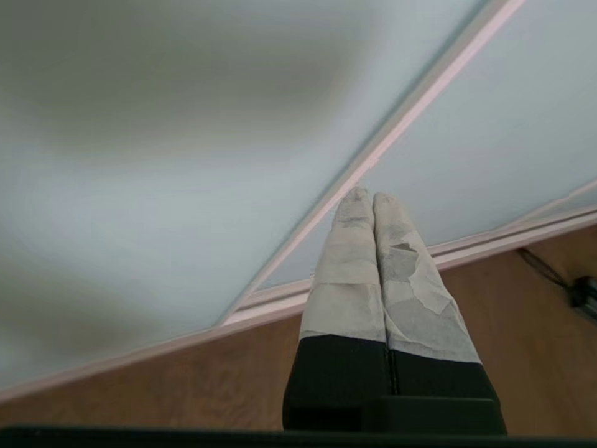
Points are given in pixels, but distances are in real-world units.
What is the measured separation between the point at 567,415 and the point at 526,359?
0.550 feet

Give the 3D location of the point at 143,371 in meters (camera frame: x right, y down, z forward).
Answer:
(-0.271, 0.259, 0.726)

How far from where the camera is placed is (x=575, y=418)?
0.95 metres

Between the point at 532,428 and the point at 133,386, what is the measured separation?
86.1cm

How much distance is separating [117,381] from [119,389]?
0.01 meters

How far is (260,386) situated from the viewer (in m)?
0.77

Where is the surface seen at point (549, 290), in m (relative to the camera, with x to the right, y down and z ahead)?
(0.694, 0.183, 1.051)

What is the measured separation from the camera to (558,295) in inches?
41.31

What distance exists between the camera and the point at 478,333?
960 millimetres

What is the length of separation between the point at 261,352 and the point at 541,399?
71.7 centimetres

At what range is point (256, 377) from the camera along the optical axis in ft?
2.55

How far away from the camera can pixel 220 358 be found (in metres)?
0.77

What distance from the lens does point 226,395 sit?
74.8cm

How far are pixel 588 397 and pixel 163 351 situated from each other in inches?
41.10

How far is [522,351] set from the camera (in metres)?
0.98

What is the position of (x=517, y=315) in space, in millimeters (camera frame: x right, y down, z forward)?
(577, 243, 1012)

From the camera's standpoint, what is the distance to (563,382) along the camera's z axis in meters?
0.97
